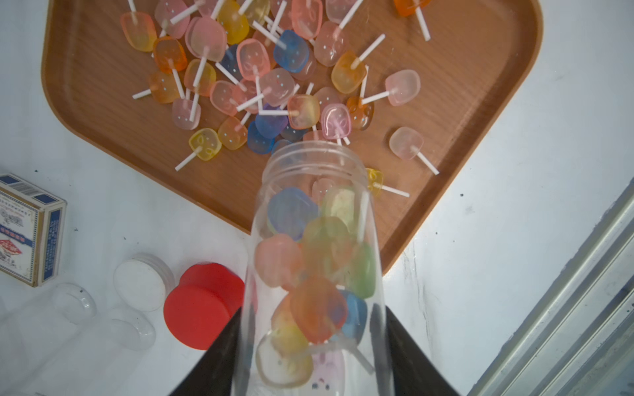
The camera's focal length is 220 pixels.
Prompt: depth of the surface at (555, 121)
(in centimeters)
Response: 15.7 cm

Prompt: Of the two, the surface at (269, 34) and the surface at (242, 204), which one is farther back?
Response: the surface at (242, 204)

Prompt: is the surface at (60, 268) nearer to camera compared to the surface at (376, 114)
Answer yes or no.
Response: no

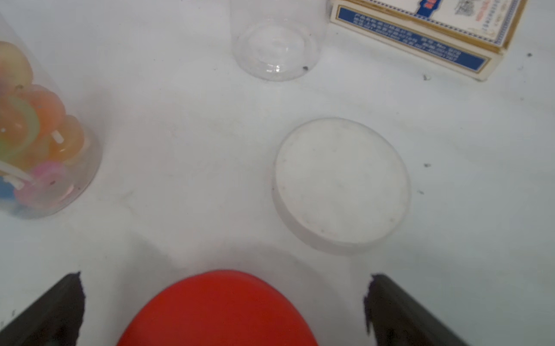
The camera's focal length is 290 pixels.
Prompt: depth of the surface at (125, 222)
(in centimeters)
Response: 12.4 cm

Prompt: Of the two, the surface at (57, 145) and the surface at (467, 231), which one is farther back?
Response: the surface at (467, 231)

Prompt: is the surface at (391, 313) nearer to camera compared to the surface at (43, 241)
Answer yes or no.
Response: yes

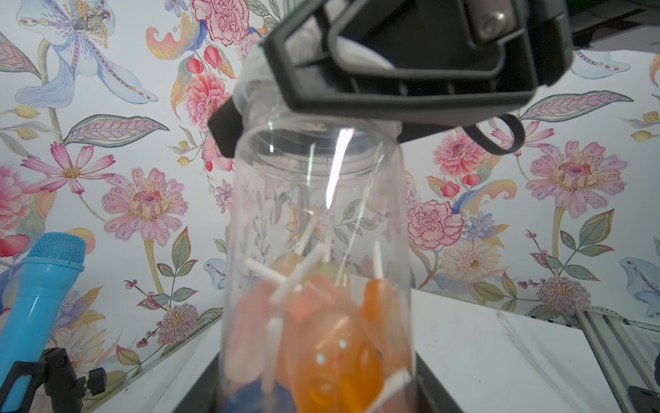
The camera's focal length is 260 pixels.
Prompt: depth of the surface at (176, 69)
(in centimeters)
Response: 52.4 cm

Prompt: Of the two, the surface at (191, 308) and the surface at (129, 412), which one is farther back?
Response: the surface at (191, 308)

Prompt: is the surface at (449, 373) nearer to camera compared to the surface at (583, 218)
Answer yes or no.
Response: yes

